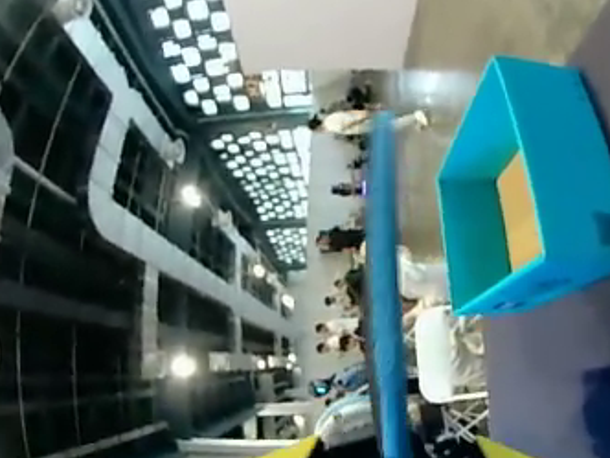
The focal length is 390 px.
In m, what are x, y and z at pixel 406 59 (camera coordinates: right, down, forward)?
(1.421, -2.689, 5.505)

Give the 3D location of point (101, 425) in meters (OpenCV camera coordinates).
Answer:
(-3.447, 2.827, 5.002)

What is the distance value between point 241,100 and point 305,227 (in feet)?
10.033

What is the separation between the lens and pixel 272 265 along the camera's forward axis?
8.579m

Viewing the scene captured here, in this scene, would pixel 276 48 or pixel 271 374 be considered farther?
pixel 271 374

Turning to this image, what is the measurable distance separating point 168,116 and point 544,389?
8.295 meters

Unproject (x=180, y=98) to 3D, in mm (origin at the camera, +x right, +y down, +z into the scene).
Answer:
(-2675, -2748, 7518)

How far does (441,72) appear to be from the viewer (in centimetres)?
377.6

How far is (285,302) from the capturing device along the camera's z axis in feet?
27.189

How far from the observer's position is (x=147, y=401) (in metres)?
6.107

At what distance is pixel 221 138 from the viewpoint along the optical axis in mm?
8206

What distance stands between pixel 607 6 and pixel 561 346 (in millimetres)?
530

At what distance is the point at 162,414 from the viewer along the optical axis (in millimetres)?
6349

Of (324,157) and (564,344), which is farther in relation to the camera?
(324,157)

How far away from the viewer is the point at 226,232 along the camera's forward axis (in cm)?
853.8

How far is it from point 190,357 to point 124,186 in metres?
3.584

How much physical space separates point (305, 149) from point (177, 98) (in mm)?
2995

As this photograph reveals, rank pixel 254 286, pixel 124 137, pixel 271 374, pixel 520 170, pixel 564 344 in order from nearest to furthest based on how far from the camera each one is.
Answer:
1. pixel 564 344
2. pixel 520 170
3. pixel 124 137
4. pixel 271 374
5. pixel 254 286

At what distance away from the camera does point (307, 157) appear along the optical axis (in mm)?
8122

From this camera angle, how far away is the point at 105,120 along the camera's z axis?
5.905 meters

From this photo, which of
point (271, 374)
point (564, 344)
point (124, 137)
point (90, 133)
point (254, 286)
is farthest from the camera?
point (254, 286)

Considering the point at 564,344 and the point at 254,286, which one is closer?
the point at 564,344

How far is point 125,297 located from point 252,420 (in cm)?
368.1
